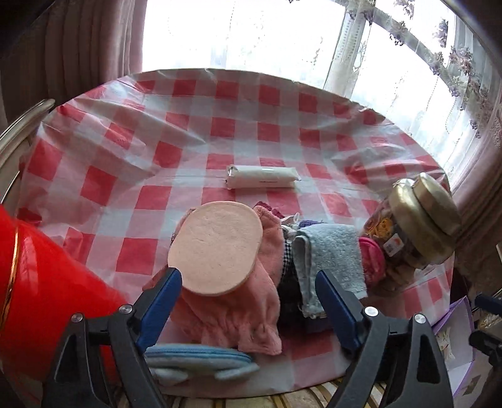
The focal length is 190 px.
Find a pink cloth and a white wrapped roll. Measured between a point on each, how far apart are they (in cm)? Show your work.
Pink cloth: at (242, 311), depth ≈ 14.6 cm
White wrapped roll: at (262, 177), depth ≈ 32.7 cm
Gap in the image plane ≈ 14.7 cm
Depth gap = 32.7 - 14.6 = 18.1 cm
Distance = √(gap in the image plane² + depth gap²) = √(14.7² + 18.1²) = 23.3 cm
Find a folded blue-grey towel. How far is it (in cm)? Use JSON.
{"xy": [329, 254], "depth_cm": 17.1}
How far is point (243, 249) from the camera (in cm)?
15.9
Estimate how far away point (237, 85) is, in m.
0.409
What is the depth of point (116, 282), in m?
0.195
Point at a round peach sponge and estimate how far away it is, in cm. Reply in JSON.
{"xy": [216, 246], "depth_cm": 16.0}
